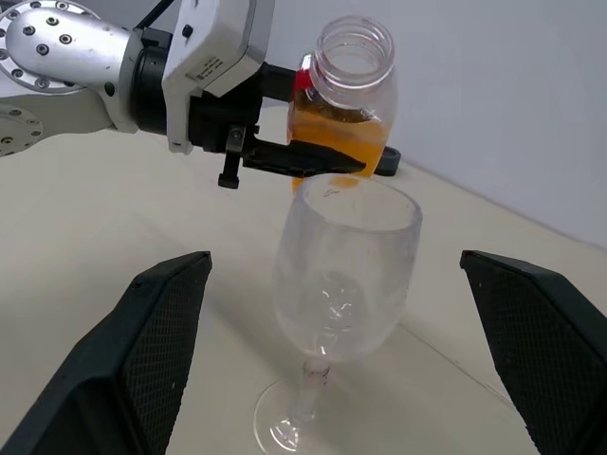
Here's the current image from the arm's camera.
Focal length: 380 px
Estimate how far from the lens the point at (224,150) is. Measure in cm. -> Its depth is about 22.0 centimeters.
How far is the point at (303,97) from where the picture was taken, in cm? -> It's roughly 20.0 centimeters from the lens.
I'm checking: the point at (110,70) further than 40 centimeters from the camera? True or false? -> false
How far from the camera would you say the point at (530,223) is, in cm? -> It's about 64.6 centimeters away.
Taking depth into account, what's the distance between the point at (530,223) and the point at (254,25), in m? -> Best guess: 0.654 meters.
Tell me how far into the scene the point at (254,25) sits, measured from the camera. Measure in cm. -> Around 15.6 centimeters.
